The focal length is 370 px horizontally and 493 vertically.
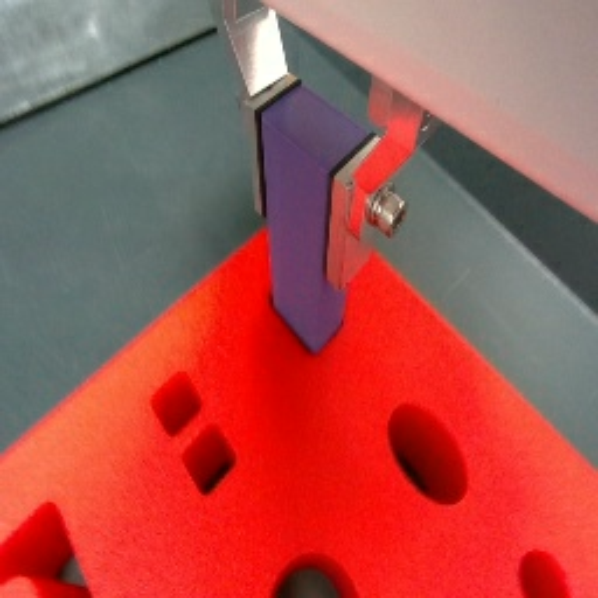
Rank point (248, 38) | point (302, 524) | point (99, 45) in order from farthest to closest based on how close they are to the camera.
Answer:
point (99, 45) > point (302, 524) > point (248, 38)

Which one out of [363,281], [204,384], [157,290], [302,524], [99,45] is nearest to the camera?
[302,524]

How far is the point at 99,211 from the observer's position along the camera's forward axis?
0.925 ft

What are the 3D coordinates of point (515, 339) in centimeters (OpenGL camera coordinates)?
(14.8, -2.1, -24.0)

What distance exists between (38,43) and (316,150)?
338 millimetres

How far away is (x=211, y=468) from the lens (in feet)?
0.608

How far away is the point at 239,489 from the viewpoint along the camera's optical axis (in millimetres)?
150

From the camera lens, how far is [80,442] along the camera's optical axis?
0.514 feet

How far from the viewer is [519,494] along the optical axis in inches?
5.96

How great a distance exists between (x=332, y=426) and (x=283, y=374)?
0.095 feet

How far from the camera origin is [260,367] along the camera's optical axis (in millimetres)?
174

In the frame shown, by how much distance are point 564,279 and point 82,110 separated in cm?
41.2

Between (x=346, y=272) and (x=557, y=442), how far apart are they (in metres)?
0.113

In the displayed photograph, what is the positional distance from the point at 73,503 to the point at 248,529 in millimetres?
72

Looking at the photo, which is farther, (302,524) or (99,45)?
(99,45)

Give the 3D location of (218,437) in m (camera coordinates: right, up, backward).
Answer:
(-0.035, -0.049, -0.171)

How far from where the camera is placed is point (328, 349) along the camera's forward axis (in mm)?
179

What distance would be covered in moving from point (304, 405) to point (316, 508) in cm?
3.3

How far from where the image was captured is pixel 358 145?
0.406 ft

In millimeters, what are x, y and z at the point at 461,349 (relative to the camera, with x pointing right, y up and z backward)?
(84, -19, -179)

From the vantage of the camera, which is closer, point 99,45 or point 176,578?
point 176,578

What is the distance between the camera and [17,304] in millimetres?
244

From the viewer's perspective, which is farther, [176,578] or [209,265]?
[209,265]
